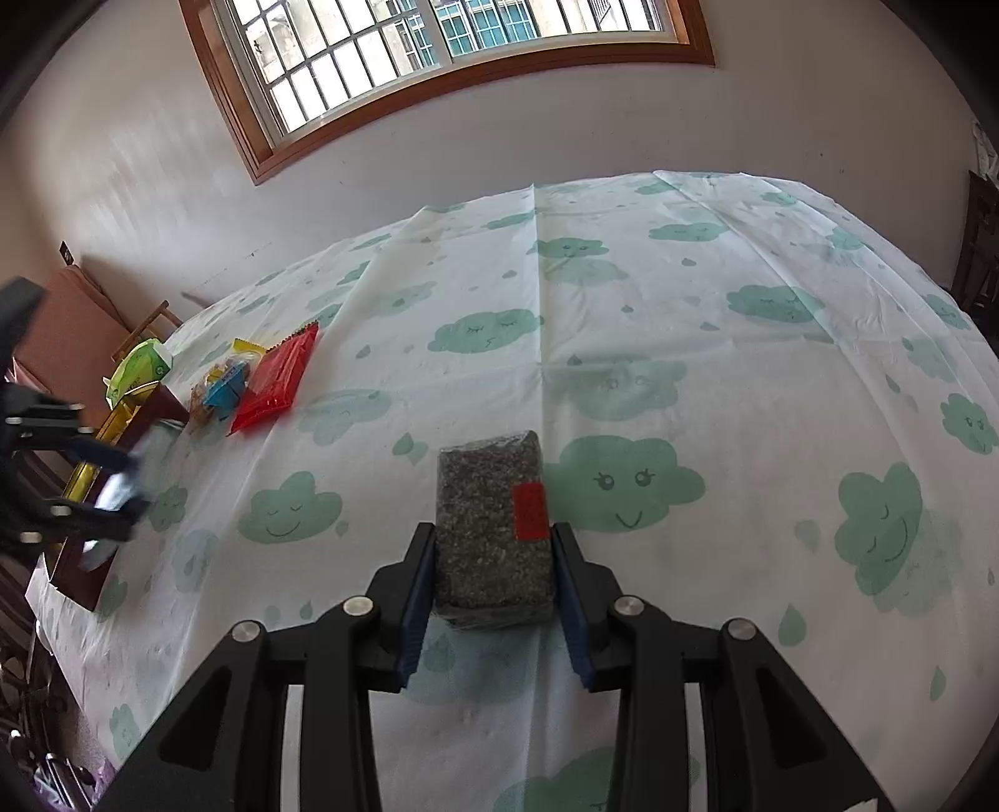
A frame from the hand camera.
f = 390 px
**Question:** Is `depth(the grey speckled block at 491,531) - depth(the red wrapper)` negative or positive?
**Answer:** Negative.

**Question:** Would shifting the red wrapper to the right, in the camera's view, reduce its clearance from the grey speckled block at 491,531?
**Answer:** Yes.

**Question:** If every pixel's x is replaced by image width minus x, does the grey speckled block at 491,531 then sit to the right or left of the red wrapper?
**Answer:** Left.

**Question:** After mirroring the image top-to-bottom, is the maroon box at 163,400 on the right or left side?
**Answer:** Left.

